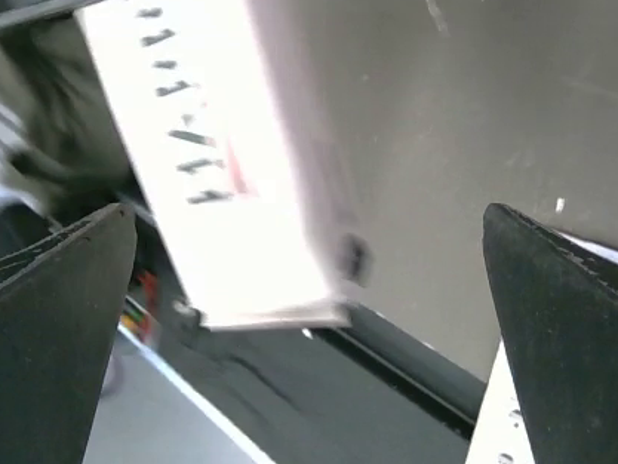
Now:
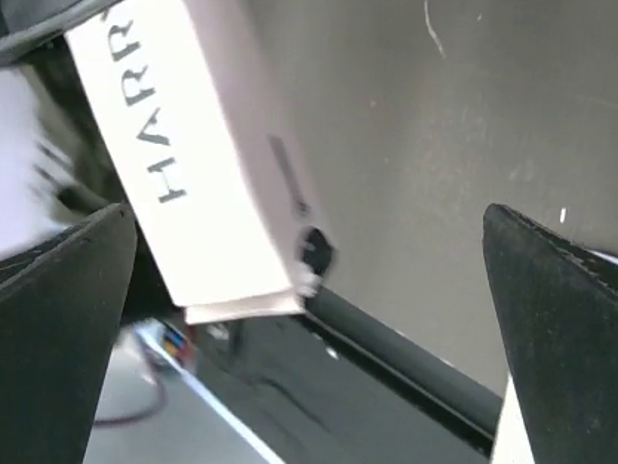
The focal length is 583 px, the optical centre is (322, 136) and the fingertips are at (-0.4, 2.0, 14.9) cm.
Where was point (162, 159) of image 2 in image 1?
[195, 158]
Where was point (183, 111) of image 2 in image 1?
[225, 110]
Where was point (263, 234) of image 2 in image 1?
[303, 244]
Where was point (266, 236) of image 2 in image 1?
[306, 245]
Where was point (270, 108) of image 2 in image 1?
[310, 107]
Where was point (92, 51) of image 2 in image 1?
[112, 32]
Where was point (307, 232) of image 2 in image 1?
[346, 239]
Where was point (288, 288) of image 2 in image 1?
[325, 297]
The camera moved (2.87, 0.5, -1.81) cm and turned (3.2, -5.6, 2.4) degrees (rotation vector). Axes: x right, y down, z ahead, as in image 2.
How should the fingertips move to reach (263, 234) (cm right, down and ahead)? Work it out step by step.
Match in image 1: (303, 244)
Lens distortion: small
Corrected for the turn = (303, 244) rotated by (-3.2, 5.6, -2.4) degrees = (365, 278)
Shift in x = 365 - 263 = 102 px
Pixels from centre = 365 - 322 = 43 px
Depth = (focal length * move right - pixels from centre * move ahead) / shift = (583 * 2.87 - 43 * (-1.81)) / 102 = (1673.21 - (-77.83)) / 102 = 1751.04 / 102 = 17.2 cm
Right of the camera = (x - centre x) * depth / focal length = (263 - 322) * 17.2 / 583 = -1.7 cm
Down from the camera = (y - centre y) * depth / focal length = (234 - 136) * 17.2 / 583 = 2.9 cm
From the fingertips = (right, down, depth) - fingertips = (-1.7, 2.9, 17.2) - (-0.4, 2.0, 14.9) = (-1.3, 0.9, 2.3) cm
If I closed now, would that point be between the fingertips? no
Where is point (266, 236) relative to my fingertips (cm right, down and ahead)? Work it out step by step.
Match in image 1: (306, 245)
Lens distortion: small
Corrected for the turn = (306, 245) rotated by (-3.2, 5.6, -2.4) degrees = (369, 279)
Shift in x = 369 - 266 = 103 px
Pixels from centre = 369 - 322 = 47 px
Depth = (focal length * move right - pixels from centre * move ahead) / shift = (583 * 2.87 - 47 * (-1.81)) / 103 = (1673.21 - (-85.07)) / 103 = 1758.28 / 103 = 17.1 cm
Right of the camera = (x - centre x) * depth / focal length = (266 - 322) * 17.1 / 583 = -1.6 cm
Down from the camera = (y - centre y) * depth / focal length = (236 - 136) * 17.1 / 583 = 2.9 cm
From the fingertips = (right, down, depth) - fingertips = (-1.6, 2.9, 17.1) - (-0.4, 2.0, 14.9) = (-1.2, 0.9, 2.2) cm
If I closed now, would that point be between the fingertips? no
